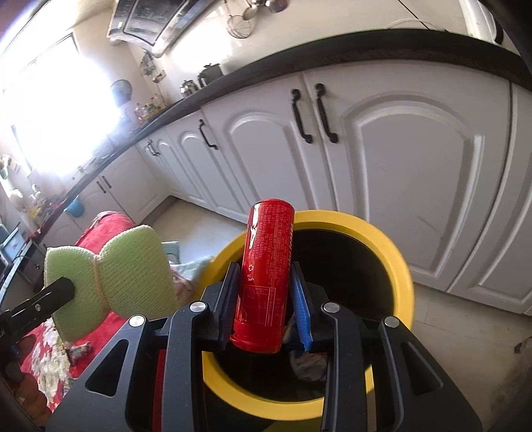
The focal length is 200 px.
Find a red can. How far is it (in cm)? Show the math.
Location: (263, 291)
Edge pixels: (241, 272), (288, 279)
Apparent size = sqrt((288 - 241)^2 + (279 - 272)^2) = 48 px
Physical size ≈ 2.7 cm
Distance = focal length * physical size / apparent size = 200 * 2.7 / 48 = 11.2 cm
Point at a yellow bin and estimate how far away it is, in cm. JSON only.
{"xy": [342, 254], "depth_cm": 28.4}
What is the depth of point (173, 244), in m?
0.349
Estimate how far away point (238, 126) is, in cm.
53.7
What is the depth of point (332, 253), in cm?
29.9
